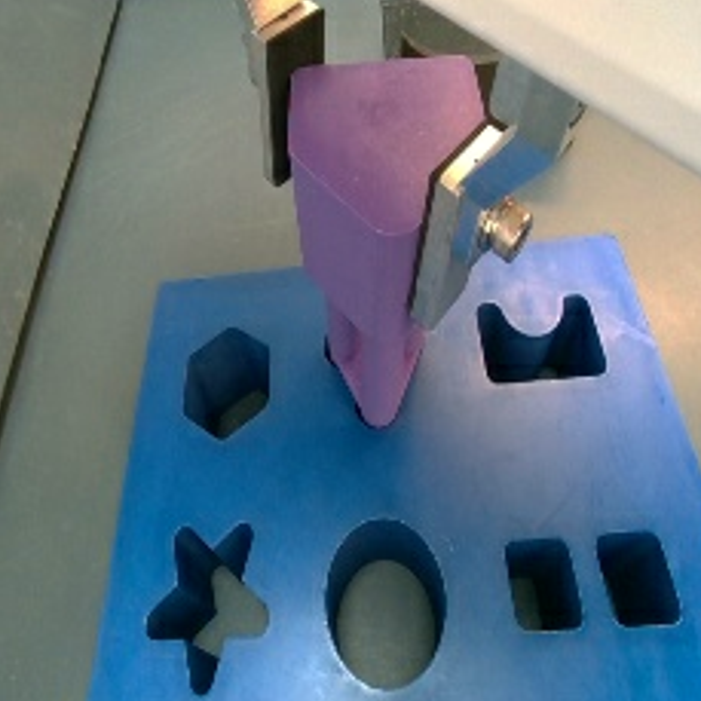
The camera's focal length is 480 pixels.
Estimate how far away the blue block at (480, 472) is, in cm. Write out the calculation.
Physical span ≈ 22.5 cm
Edges: (130, 472), (699, 472)
Apparent span = 699 - 130 = 569 px
Depth = focal length × physical span / apparent span = 480 × 22.5 / 569 = 19.0 cm
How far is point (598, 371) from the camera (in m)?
0.207
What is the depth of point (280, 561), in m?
0.180
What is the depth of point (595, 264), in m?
0.222
